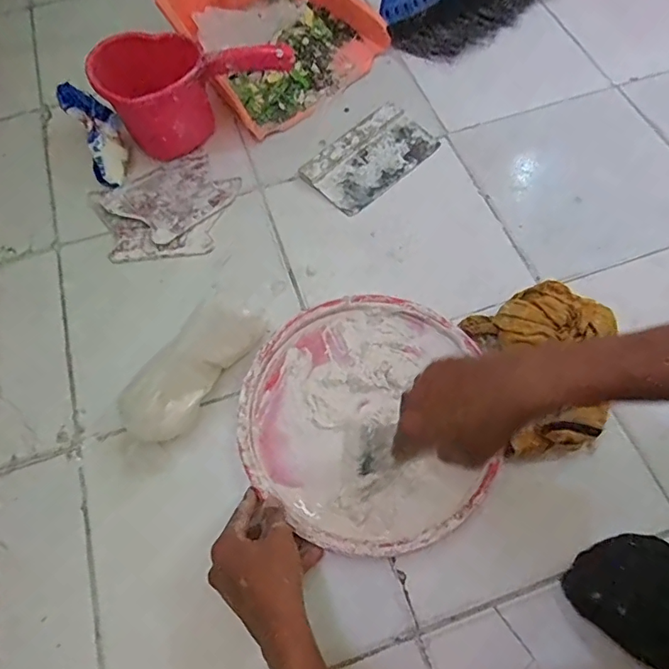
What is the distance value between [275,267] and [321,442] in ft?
0.804

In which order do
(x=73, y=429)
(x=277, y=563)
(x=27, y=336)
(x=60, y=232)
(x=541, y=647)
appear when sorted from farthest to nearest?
(x=60, y=232) > (x=27, y=336) > (x=73, y=429) > (x=541, y=647) > (x=277, y=563)

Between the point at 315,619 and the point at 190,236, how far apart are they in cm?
49.8

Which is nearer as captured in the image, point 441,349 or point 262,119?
point 441,349

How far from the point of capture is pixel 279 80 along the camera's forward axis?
2.585 feet

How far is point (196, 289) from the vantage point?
2.174 feet

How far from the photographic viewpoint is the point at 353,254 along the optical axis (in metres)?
0.682

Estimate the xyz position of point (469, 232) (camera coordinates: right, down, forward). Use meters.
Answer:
(0.183, -0.138, 0.668)

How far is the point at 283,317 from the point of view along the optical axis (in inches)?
24.82

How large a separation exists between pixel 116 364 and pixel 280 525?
1.009 ft

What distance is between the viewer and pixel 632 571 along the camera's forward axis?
0.480 meters

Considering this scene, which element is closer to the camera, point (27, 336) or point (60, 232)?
point (27, 336)

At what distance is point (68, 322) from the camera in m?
0.646

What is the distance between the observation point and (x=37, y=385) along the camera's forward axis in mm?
605

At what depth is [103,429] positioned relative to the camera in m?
0.576

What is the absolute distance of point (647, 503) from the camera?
51.3 centimetres

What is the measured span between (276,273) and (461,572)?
0.412 m

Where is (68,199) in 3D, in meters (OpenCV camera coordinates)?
(-0.390, -0.199, 0.725)

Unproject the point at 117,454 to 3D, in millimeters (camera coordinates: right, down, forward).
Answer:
(-247, 136, 563)

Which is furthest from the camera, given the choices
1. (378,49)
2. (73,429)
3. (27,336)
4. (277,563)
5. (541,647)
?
(378,49)

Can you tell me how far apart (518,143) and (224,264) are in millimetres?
451

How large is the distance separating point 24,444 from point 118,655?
255 millimetres
